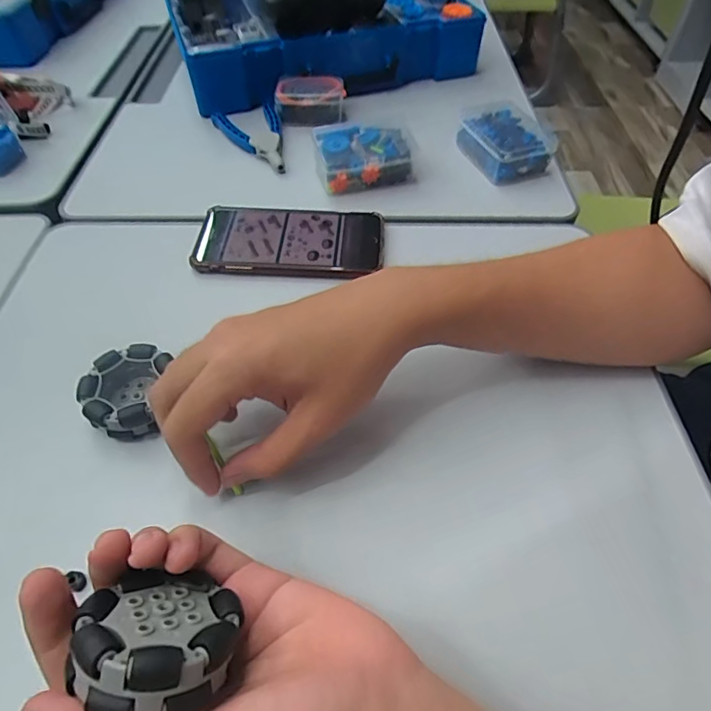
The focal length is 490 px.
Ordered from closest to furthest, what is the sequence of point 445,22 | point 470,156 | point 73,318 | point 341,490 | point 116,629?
point 116,629
point 341,490
point 73,318
point 470,156
point 445,22

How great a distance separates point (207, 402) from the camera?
0.243 metres

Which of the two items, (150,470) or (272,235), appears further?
(272,235)

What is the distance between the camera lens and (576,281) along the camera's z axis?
305mm

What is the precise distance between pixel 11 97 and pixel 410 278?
564 mm

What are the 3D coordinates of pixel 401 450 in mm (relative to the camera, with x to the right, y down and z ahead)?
(29, 61, 315)

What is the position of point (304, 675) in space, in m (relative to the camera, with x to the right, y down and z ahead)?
(-0.019, 0.119, 0.184)

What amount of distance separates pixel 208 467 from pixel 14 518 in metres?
0.133

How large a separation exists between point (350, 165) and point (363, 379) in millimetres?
271

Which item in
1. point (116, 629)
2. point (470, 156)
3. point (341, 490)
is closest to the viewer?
point (116, 629)

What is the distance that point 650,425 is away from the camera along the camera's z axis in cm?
32.5

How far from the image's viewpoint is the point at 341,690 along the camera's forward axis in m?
0.178

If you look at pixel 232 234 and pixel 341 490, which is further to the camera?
pixel 232 234

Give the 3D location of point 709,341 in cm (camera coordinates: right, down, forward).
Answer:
(23.7, -1.0, 33.1)

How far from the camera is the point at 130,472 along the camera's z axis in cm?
30.4

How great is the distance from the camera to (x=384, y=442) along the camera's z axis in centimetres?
31.7

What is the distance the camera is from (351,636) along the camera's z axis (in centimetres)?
20.1

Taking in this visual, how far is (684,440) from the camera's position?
1.047 ft

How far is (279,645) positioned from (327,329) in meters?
0.145

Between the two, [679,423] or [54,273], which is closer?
[679,423]

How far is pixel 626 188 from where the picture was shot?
154.7 cm

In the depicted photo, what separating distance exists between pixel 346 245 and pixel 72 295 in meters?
0.222

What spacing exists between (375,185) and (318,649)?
40.3cm
